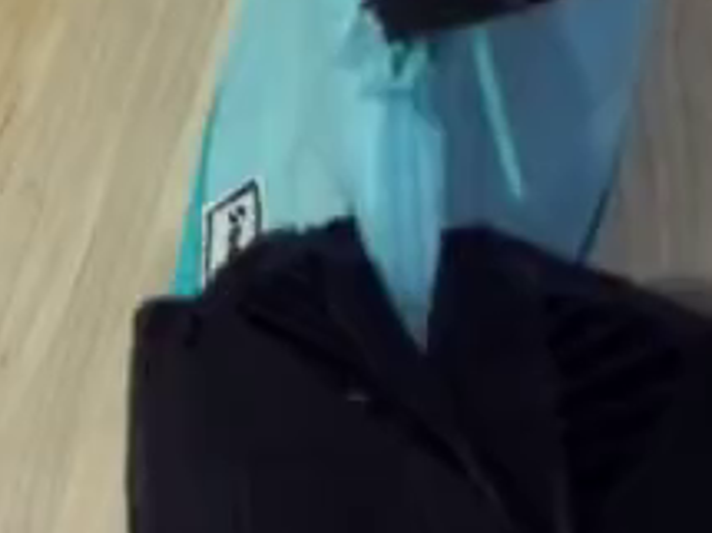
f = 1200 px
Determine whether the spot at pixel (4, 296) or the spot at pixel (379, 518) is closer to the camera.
the spot at pixel (379, 518)

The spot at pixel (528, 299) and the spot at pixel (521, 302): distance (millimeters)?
1 mm

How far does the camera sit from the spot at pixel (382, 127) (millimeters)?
185 mm

